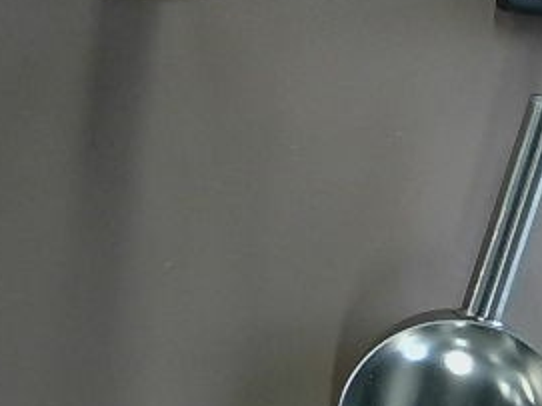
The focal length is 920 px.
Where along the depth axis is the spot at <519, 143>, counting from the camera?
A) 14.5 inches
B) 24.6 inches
A
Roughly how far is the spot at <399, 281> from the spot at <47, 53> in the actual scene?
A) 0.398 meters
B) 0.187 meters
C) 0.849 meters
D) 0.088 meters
B
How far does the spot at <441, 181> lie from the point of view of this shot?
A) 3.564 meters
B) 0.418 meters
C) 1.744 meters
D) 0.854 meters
B
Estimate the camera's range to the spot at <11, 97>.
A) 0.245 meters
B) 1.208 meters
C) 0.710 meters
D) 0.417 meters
D
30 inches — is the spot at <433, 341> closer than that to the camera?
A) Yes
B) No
A
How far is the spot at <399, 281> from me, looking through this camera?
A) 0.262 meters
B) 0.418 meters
B
